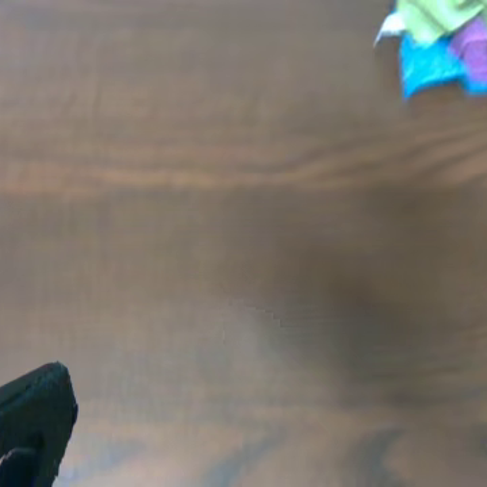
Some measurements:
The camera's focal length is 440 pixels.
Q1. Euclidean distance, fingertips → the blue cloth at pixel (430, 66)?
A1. 14.4in

